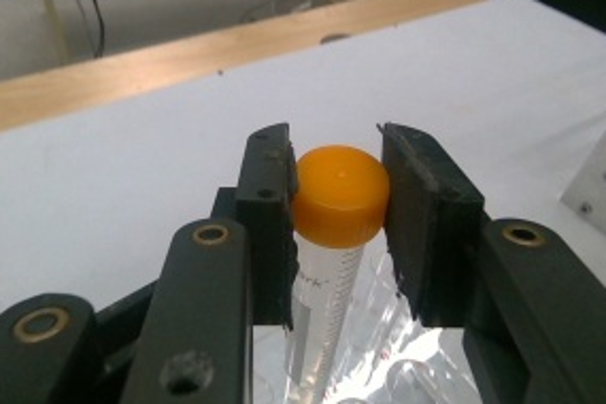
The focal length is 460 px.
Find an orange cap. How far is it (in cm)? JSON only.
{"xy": [341, 198], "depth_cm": 9.3}
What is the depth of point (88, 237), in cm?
27.0
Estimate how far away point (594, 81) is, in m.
0.423
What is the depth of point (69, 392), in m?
0.052
